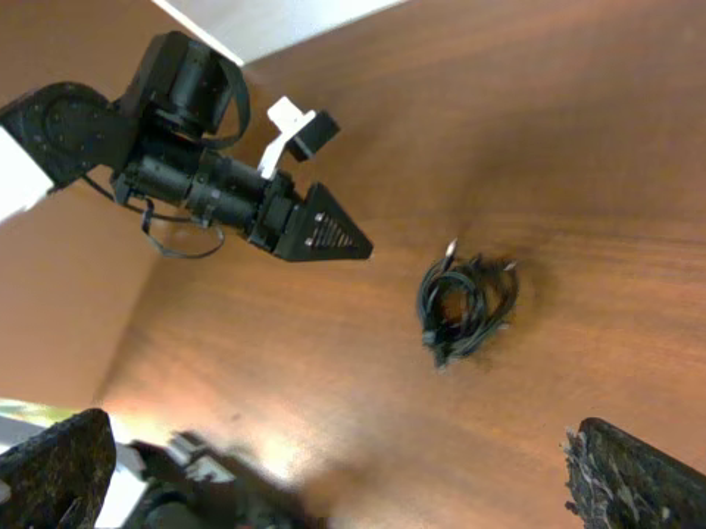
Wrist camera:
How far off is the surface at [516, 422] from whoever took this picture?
around 15.9 inches
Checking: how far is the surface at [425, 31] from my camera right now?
around 27.1 inches
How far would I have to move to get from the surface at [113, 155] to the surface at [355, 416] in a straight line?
around 13.7 inches
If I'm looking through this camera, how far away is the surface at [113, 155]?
around 12.9 inches
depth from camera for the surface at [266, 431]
around 23.5 inches
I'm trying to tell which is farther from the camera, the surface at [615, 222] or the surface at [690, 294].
the surface at [615, 222]
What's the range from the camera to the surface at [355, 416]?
around 20.3 inches
